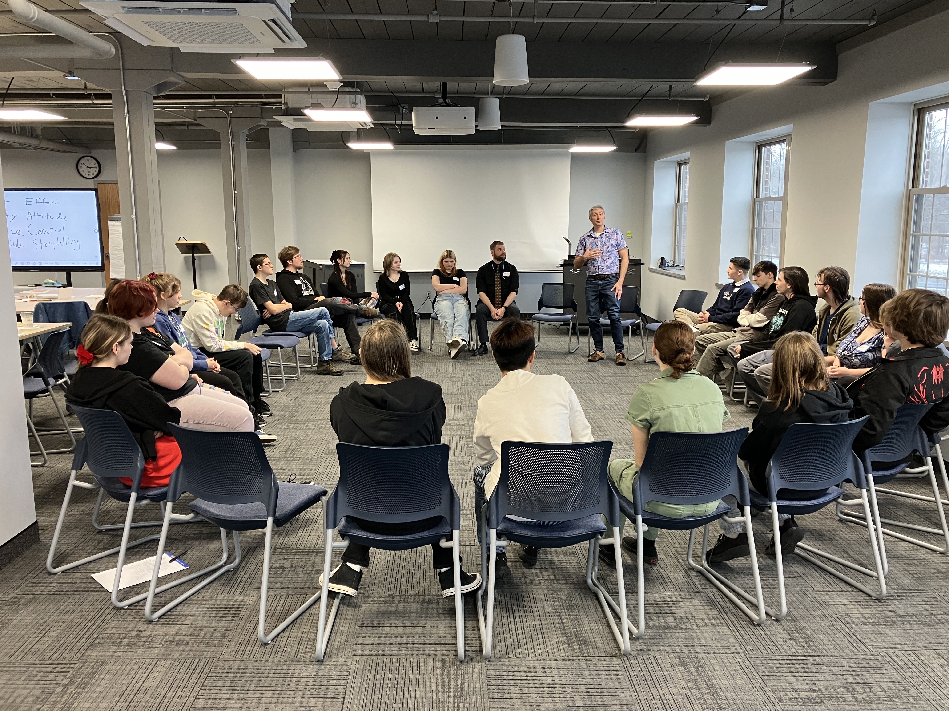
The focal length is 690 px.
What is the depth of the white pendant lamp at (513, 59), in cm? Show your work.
Edges: (510, 33), (510, 86)
True span ≈ 39.5 cm
Apparent span = 86 - 33 = 53 px
Distance from the camera = focal length · true span / apparent span = 690 · 39.5 / 53 = 514.2 cm
